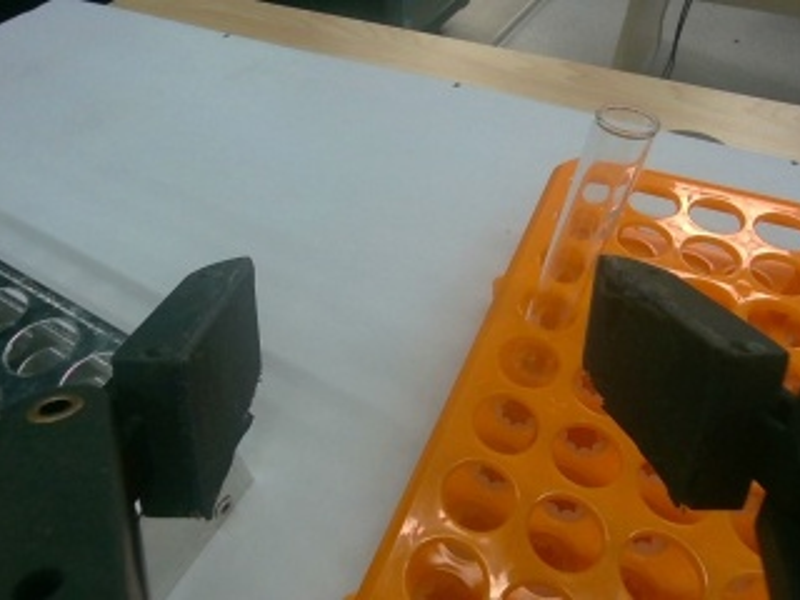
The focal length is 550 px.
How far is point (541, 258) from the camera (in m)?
0.196
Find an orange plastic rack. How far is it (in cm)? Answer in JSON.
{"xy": [538, 518], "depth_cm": 13.8}
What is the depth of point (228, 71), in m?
0.395
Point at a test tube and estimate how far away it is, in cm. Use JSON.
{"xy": [626, 126], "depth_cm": 12.9}
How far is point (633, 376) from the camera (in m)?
0.088
